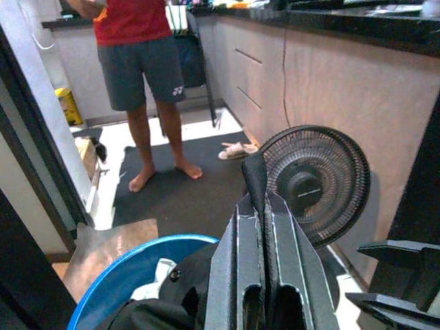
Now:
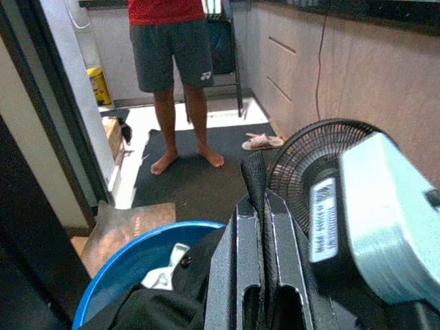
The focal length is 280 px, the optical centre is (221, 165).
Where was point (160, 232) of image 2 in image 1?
[143, 249]
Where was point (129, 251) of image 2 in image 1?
[113, 271]
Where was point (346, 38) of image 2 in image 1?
[306, 48]
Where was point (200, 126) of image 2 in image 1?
[175, 140]
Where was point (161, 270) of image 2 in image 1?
[147, 287]
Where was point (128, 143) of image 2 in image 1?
[103, 162]
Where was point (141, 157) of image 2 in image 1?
[118, 175]
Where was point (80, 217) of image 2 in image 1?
[58, 242]
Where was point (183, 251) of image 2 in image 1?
[168, 266]
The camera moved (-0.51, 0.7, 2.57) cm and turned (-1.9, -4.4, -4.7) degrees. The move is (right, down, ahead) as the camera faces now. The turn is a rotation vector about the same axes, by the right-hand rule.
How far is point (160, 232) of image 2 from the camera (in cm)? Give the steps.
Same point in image 1: (143, 249)
Lens distortion: small
With the camera's turn undone = (143, 249) rotated by (1.9, 4.4, 4.7) degrees = (160, 232)
Parallax in x = 160 - 160 = 0 px, too small to triangulate
Estimated depth ~ 51.8 cm
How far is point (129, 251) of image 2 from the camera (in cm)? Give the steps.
Same point in image 1: (113, 271)
Lens distortion: small
With the camera's turn undone = (113, 271) rotated by (1.9, 4.4, 4.7) degrees = (131, 250)
Parallax in x = 131 - 129 = 2 px, too small to triangulate
Estimated depth ~ 49.4 cm
